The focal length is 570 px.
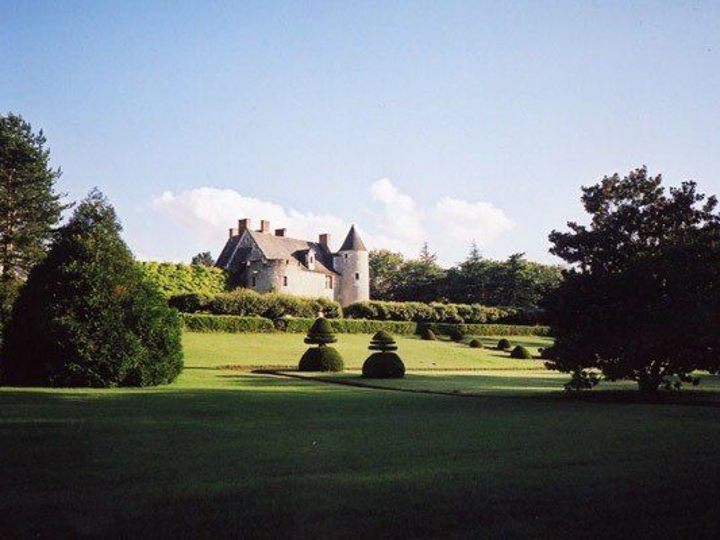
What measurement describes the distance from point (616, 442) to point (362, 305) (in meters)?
49.4

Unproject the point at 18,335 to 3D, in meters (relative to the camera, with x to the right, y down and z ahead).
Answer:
(-11.04, 2.12, 18.60)

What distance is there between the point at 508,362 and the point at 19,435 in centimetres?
3624

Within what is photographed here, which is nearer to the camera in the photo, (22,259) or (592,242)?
(592,242)

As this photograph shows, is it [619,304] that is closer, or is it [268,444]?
[268,444]

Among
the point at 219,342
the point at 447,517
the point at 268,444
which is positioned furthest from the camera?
the point at 219,342

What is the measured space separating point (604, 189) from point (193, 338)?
2936 cm

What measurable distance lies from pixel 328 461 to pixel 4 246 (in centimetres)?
4582

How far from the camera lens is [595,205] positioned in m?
19.2

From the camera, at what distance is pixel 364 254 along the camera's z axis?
70067 millimetres

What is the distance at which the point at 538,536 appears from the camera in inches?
168

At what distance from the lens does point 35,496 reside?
519 centimetres

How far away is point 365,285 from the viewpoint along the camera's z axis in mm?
69875

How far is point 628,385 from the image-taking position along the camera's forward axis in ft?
80.2

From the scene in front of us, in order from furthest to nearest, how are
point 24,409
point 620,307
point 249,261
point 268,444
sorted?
1. point 249,261
2. point 620,307
3. point 24,409
4. point 268,444

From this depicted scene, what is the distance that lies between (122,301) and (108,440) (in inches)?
466

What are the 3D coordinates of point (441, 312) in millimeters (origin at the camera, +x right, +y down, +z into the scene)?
(8738, 4592, 61021)

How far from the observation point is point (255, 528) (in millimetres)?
4357

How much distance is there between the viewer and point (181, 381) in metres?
20.9

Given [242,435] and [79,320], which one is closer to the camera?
[242,435]

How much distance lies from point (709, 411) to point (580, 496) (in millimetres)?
11320

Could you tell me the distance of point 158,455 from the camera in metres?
7.11

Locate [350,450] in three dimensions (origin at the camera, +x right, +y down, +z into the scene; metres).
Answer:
(-0.13, 2.44, 7.69)
